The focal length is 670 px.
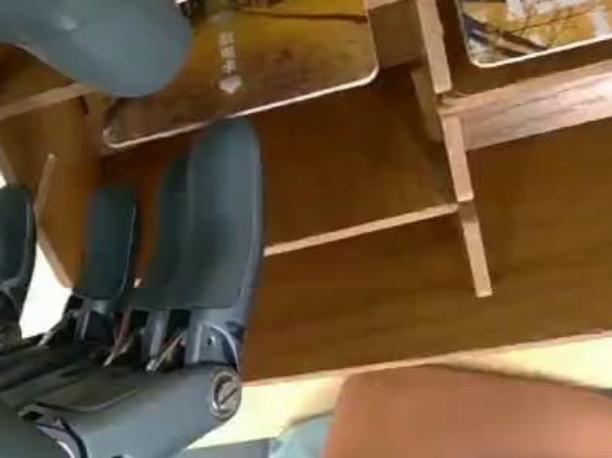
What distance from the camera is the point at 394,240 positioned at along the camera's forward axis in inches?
7.81

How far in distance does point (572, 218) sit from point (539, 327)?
34 millimetres

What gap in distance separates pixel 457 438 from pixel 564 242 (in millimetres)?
311

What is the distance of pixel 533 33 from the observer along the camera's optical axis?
13.1cm

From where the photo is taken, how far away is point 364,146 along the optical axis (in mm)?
184

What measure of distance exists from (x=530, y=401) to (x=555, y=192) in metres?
0.335

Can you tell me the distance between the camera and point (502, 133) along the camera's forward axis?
0.681ft

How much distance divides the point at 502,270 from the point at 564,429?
1.195 feet

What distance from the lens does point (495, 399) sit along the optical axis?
1.582ft

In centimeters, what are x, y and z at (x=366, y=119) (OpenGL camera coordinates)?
(1.5, 3.0, -19.1)

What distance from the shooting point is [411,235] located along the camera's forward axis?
0.649 ft

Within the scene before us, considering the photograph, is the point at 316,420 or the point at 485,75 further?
the point at 316,420

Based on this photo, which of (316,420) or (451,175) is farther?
(316,420)

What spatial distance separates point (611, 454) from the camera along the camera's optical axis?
521 mm

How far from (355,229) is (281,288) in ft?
0.128

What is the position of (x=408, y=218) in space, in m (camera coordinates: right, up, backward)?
(0.023, 0.002, -0.166)

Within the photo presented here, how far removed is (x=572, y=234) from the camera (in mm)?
186

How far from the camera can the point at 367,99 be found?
7.70 inches

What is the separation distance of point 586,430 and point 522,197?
1.220ft

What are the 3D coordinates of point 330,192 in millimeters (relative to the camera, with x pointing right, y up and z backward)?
(5, 9, -176)
